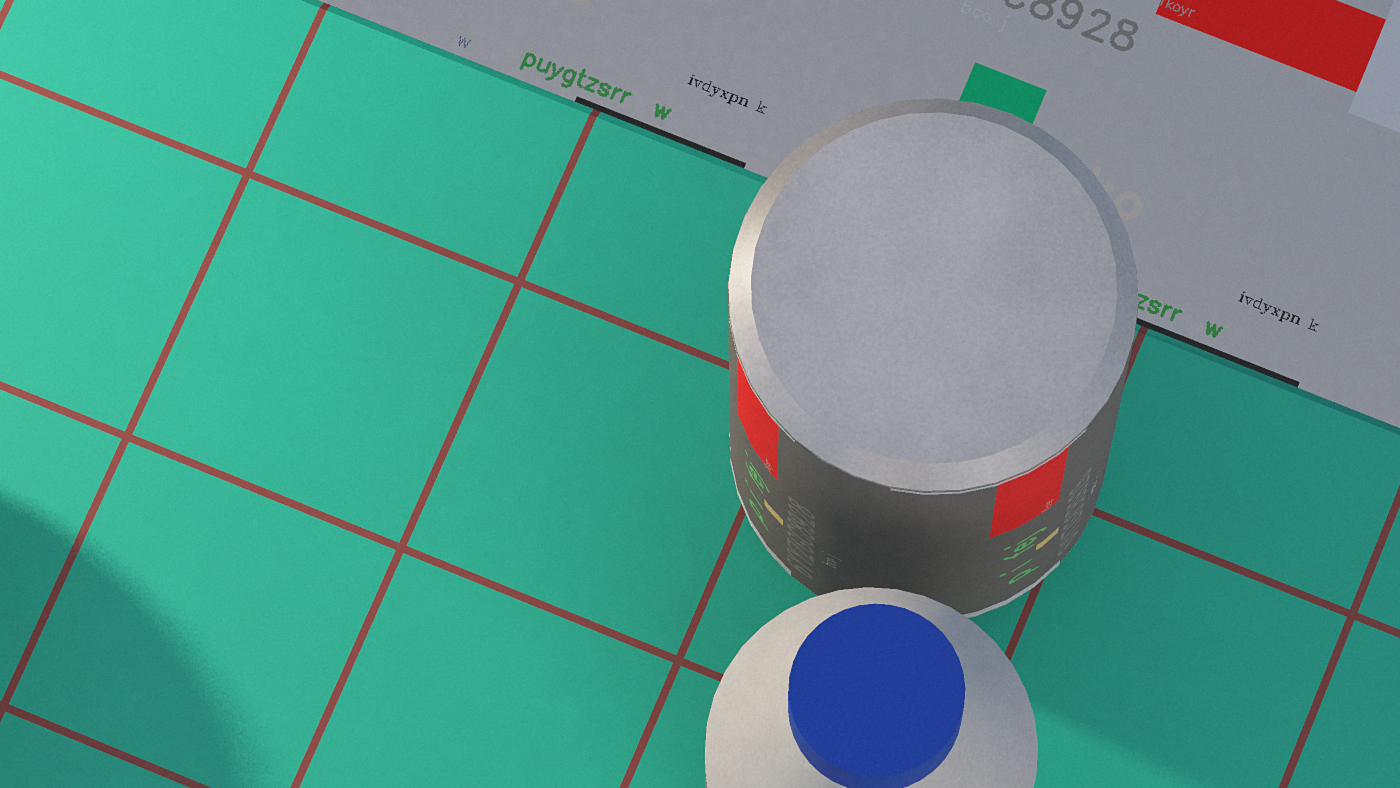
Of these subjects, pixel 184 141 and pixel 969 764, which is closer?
pixel 969 764

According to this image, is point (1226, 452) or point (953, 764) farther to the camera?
point (1226, 452)

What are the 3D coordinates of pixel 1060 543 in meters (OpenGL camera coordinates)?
(0.069, -0.029, -1.181)

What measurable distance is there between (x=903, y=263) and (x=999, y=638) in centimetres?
12.0

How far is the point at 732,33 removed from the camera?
212.9 centimetres

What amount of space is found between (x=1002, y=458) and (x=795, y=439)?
0.037 m

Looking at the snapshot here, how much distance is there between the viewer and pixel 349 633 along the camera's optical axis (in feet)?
3.946

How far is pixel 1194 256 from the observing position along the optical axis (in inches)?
82.91

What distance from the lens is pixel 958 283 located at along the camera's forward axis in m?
1.106

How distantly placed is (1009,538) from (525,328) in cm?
12.4

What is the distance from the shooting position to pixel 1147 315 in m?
2.100

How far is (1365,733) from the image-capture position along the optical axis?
3.923 ft

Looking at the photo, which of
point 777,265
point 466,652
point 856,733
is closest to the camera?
point 856,733

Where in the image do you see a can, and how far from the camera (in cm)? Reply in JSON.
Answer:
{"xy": [927, 353], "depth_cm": 110.3}

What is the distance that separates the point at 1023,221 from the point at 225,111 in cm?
19.8

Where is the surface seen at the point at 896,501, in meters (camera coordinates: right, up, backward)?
(0.035, -0.019, -1.109)

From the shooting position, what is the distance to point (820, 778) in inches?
41.61

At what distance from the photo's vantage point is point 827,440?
3.608 feet
